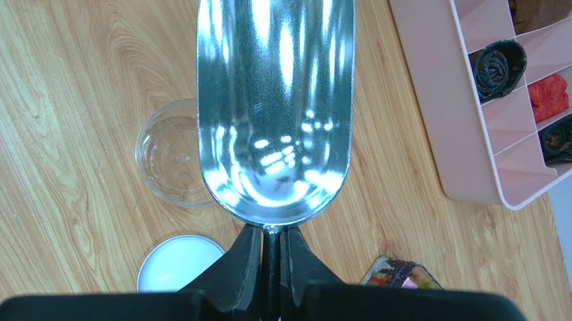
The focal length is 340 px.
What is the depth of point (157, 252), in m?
0.303
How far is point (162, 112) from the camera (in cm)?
30.8
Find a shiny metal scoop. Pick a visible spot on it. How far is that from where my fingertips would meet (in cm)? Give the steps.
Where the fingertips would meet: pixel (267, 229), depth ≈ 14.9 cm
Shiny metal scoop: pixel (274, 43), depth ≈ 10.8 cm
Forward = object depth − fingertip depth = 10.8 − 14.9 = -4.1 cm
Right of the fingertips ≈ 0.2 cm
Down from the fingertips ≈ -6.4 cm
Distance = √(forward² + right² + down²) = √((-4.1)² + 0.2² + (-6.4)²) = 7.6 cm
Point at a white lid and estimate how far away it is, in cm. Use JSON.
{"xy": [182, 256], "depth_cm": 31.2}
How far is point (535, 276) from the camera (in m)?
0.535
